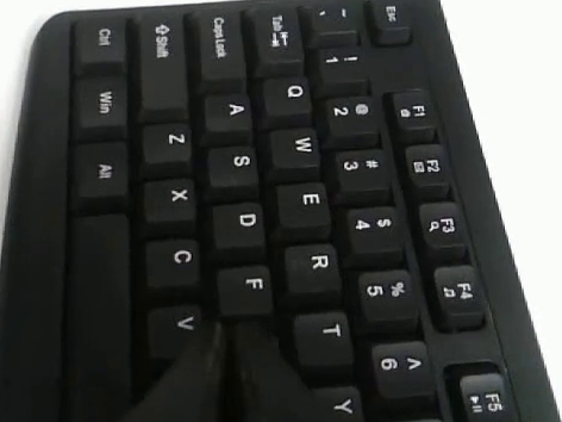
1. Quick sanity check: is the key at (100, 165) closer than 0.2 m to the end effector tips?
yes
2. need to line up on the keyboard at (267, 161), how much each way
right 0.013 m, up 0.032 m
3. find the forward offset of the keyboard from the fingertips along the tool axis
approx. 0.069 m
